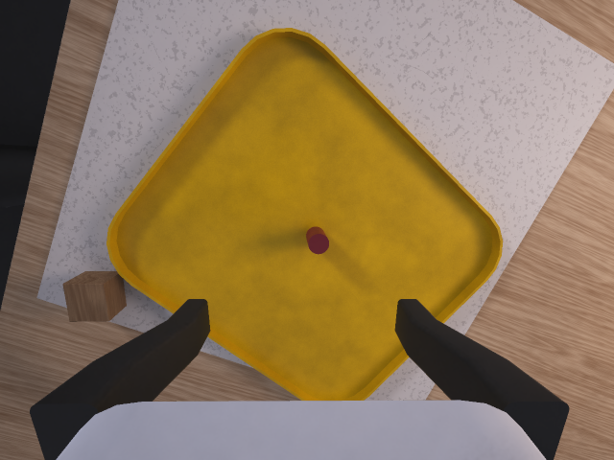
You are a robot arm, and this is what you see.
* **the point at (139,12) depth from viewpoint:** 8.8 in
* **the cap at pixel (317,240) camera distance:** 9.6 in
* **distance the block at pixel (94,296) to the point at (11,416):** 7.6 in
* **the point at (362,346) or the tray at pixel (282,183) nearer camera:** the tray at pixel (282,183)
